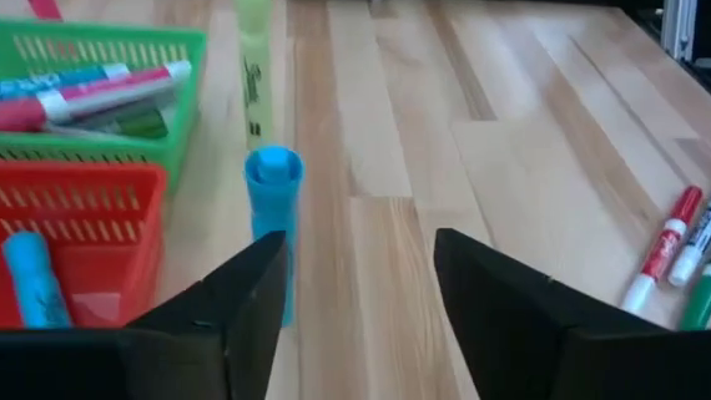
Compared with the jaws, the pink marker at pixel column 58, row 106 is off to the left.
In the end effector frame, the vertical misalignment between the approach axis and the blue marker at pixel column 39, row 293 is 60mm down.
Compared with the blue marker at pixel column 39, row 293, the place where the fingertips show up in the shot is higher.
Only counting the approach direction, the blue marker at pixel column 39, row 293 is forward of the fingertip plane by 63mm.
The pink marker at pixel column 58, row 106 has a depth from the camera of 219mm.
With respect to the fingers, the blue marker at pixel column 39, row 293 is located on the left.
